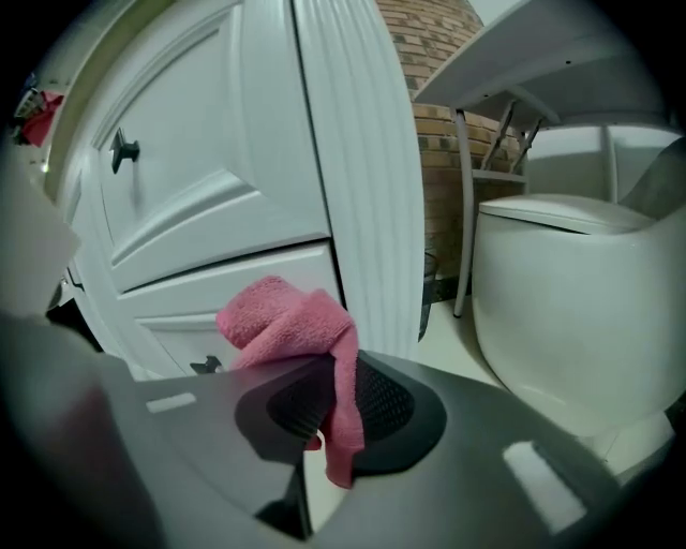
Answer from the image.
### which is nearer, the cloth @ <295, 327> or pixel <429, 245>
The cloth @ <295, 327>

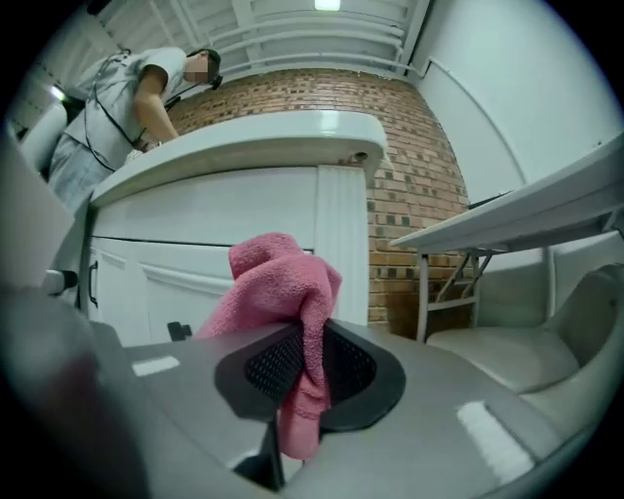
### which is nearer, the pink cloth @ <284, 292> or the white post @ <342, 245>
The pink cloth

